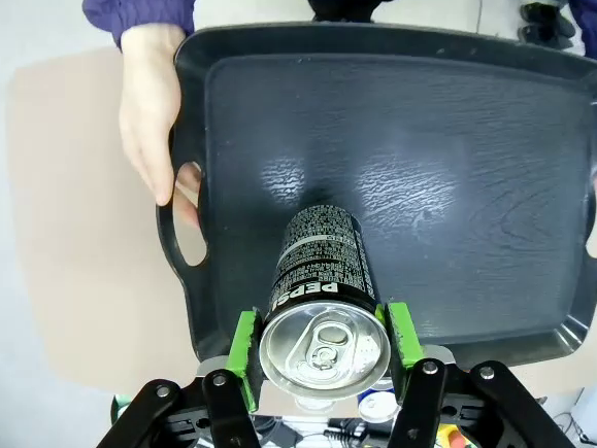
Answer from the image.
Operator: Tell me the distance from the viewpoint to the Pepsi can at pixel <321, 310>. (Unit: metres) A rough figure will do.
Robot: 0.13 metres
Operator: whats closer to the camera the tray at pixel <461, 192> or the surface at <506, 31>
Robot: the tray at pixel <461, 192>
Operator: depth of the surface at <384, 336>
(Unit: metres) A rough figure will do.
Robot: 0.13 metres
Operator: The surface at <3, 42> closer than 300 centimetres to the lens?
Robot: yes
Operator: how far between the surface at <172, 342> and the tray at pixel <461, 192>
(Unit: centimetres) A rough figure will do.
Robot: 48 centimetres
